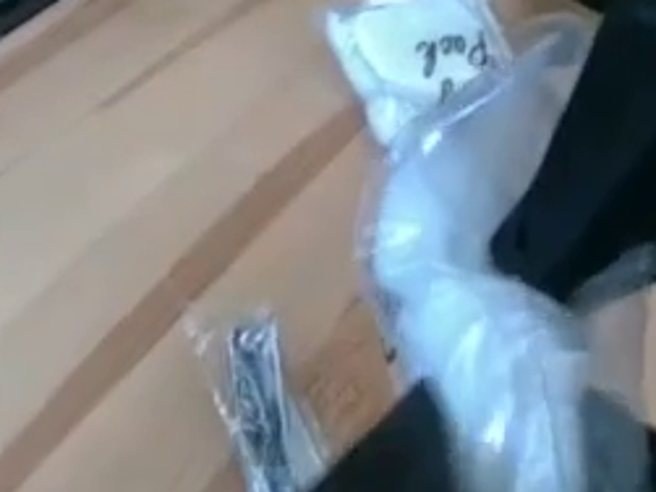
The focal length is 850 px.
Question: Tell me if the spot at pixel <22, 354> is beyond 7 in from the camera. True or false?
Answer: true

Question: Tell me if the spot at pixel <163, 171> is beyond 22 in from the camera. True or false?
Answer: false

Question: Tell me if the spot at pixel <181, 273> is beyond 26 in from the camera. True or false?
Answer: false

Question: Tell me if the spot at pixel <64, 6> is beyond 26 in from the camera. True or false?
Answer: false

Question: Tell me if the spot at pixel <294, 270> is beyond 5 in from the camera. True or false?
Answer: true

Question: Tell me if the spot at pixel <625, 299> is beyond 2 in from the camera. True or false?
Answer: true

